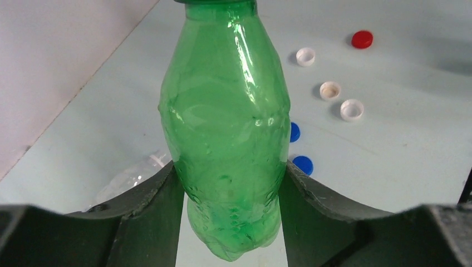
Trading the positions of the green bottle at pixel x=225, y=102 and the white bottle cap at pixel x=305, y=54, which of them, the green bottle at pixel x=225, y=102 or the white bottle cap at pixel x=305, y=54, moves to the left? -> the white bottle cap
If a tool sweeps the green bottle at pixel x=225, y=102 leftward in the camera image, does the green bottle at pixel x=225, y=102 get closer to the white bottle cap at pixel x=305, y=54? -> no
